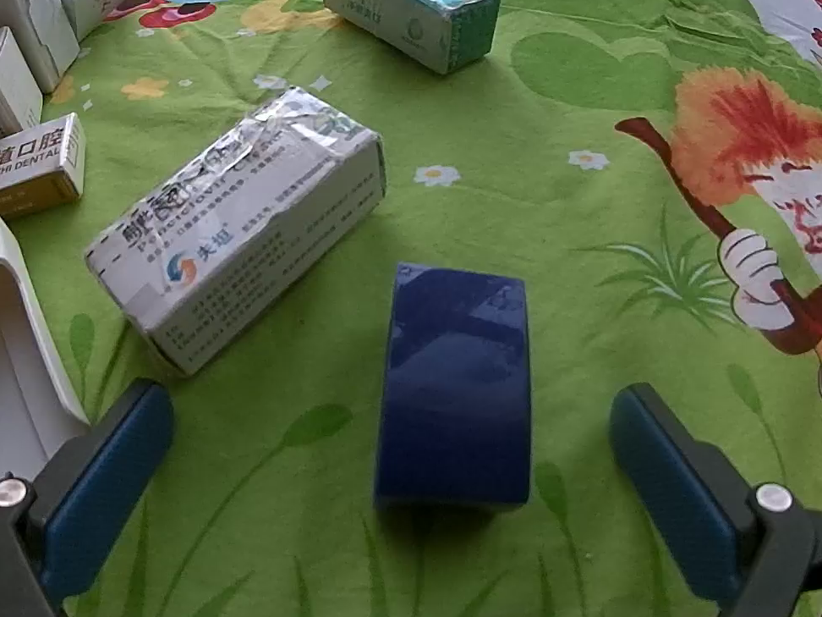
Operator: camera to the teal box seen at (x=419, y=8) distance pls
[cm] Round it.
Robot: 17 centimetres.
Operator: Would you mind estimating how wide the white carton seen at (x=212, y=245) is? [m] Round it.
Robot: 0.04 metres.
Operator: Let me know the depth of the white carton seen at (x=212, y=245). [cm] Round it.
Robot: 11 centimetres.
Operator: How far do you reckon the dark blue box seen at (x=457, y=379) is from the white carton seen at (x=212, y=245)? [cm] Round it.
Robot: 6 centimetres.
